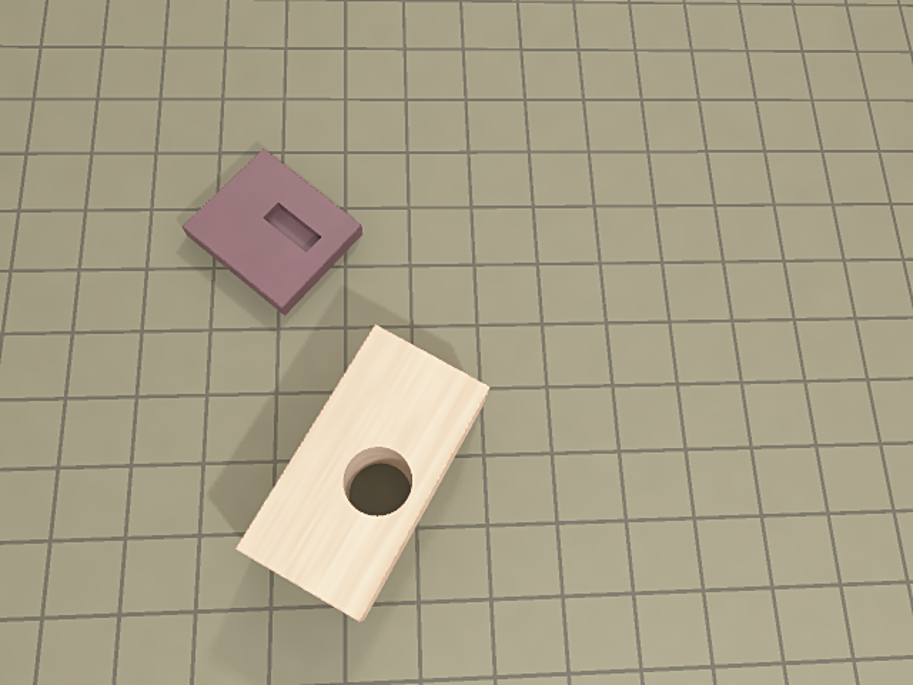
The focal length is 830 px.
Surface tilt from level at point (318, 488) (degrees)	0
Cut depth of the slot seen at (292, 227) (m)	0.006
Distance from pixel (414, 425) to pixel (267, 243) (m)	0.117
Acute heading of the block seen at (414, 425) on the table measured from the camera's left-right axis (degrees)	61
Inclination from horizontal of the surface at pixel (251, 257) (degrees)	0
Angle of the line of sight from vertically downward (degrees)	18
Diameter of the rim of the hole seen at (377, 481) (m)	0.027
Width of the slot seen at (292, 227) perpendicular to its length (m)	0.011
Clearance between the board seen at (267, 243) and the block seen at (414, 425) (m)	0.044
